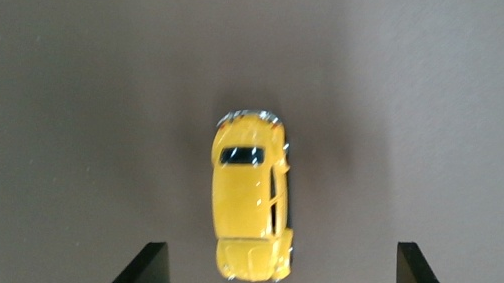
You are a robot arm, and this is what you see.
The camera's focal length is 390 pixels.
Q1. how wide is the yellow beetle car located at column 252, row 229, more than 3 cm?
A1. yes

